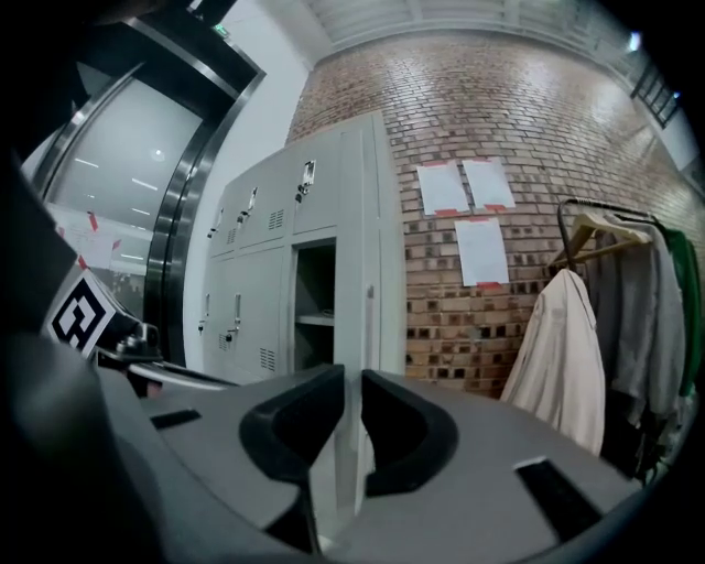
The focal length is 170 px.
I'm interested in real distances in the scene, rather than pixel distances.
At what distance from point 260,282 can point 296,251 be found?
161 millimetres

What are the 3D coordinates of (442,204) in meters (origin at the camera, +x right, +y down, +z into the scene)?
(0.431, -0.363, 0.705)

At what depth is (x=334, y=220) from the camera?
41.6 centimetres

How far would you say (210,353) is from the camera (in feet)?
1.935

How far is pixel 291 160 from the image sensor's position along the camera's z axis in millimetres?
531

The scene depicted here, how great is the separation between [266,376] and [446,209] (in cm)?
98.8

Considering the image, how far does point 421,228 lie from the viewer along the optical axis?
73.4cm

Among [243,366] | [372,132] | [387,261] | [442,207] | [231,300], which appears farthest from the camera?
[442,207]

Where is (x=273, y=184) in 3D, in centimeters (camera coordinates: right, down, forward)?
(-29.9, -36.1, 54.6)

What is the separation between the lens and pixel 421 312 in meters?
0.694

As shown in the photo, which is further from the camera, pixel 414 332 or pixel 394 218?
pixel 414 332

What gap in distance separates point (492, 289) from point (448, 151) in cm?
76.2

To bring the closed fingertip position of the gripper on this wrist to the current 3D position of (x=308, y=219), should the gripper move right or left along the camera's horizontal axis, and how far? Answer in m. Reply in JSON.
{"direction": "left", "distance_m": 0.117}

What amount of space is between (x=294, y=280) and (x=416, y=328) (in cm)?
55.0

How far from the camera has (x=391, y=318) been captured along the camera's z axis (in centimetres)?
33.2

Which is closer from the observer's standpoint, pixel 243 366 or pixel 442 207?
pixel 243 366

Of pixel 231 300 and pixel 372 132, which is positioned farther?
pixel 231 300

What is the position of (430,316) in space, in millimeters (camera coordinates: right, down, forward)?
(337, 161, 677)

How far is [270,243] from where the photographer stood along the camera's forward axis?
0.499 meters

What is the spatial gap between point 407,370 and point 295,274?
2.070 ft

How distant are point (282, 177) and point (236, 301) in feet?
1.595

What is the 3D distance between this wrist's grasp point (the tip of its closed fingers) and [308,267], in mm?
470

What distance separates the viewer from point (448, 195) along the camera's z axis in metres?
0.695

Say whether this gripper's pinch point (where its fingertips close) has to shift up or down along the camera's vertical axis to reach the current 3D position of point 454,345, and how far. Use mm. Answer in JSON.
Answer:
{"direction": "down", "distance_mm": 228}

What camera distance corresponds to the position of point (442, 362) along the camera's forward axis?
62.9cm

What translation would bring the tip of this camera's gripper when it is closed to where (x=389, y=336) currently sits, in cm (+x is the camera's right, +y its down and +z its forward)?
(8.2, 6.4, 22.0)

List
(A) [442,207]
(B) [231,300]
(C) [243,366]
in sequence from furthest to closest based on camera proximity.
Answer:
(A) [442,207]
(B) [231,300]
(C) [243,366]
